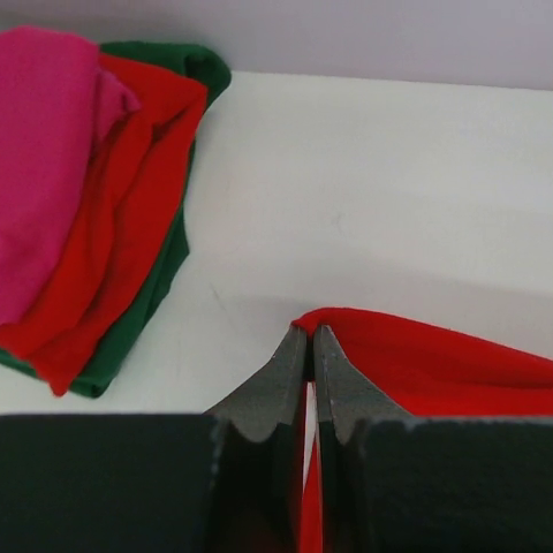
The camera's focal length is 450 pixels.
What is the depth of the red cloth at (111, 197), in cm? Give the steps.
Physical span: about 18.7 cm
Edges: (39, 373), (165, 69)
Apparent span = sqrt((165 - 39)^2 + (373 - 69)^2) = 329 px
Depth = focal length * physical span / apparent span = 450 * 18.7 / 329 = 25.6 cm
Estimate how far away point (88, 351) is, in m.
0.26
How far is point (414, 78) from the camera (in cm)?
32.0
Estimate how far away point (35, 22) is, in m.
0.33
